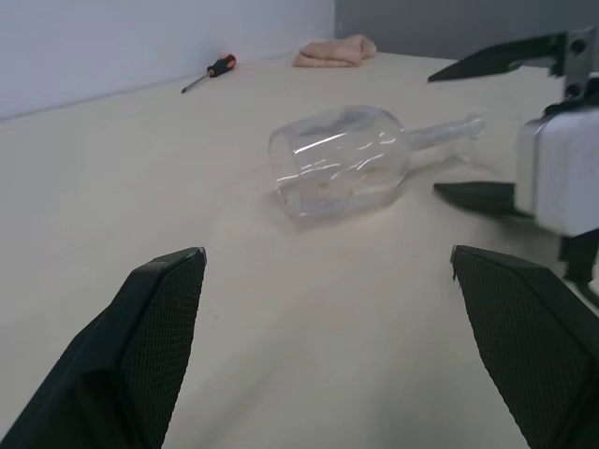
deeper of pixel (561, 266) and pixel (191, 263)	pixel (561, 266)
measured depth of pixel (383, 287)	0.207 m
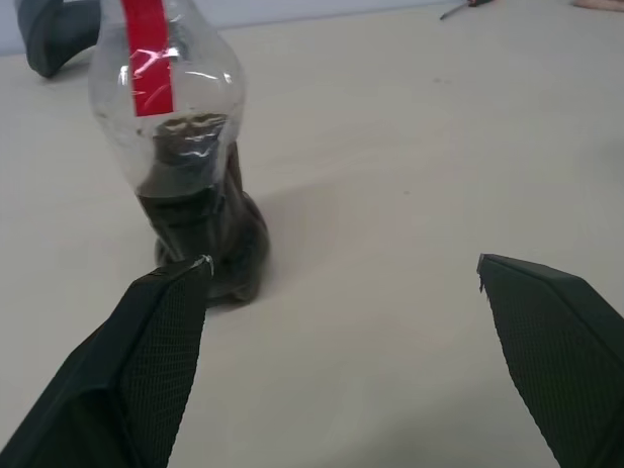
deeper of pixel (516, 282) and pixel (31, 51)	pixel (31, 51)
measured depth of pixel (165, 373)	0.070 m
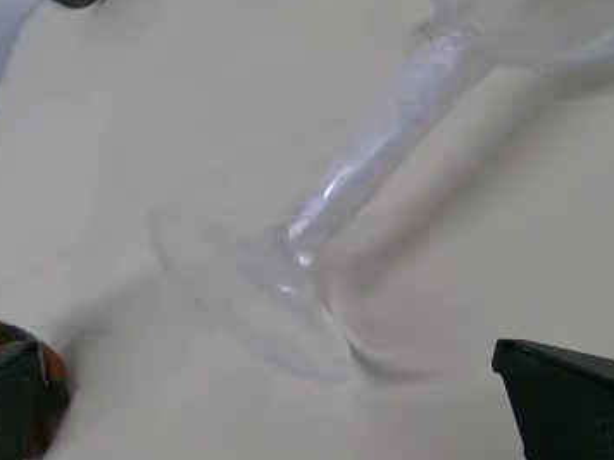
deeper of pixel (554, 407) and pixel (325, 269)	pixel (325, 269)
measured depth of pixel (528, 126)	0.191 m
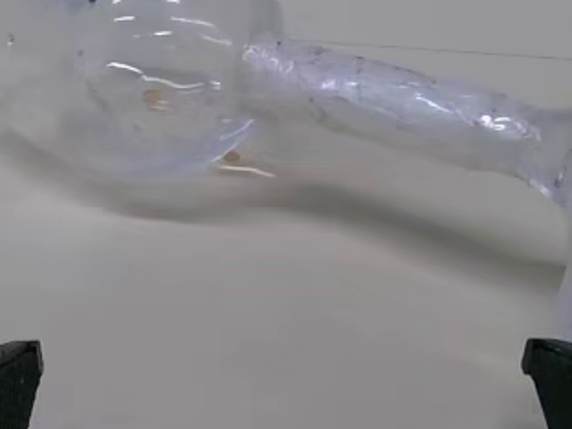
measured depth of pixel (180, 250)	0.178 m
